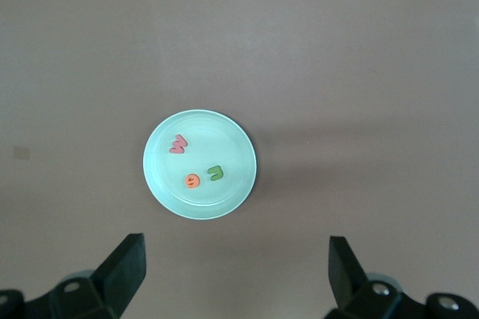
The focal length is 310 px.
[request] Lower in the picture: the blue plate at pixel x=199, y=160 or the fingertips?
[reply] The fingertips
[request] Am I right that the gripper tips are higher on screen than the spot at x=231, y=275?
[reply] Yes
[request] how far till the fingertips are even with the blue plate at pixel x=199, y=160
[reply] 40.0 centimeters
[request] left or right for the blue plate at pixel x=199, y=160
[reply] Left
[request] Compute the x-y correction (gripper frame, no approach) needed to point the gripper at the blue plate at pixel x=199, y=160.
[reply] Left: 9.5 centimeters / down: 4.3 centimeters
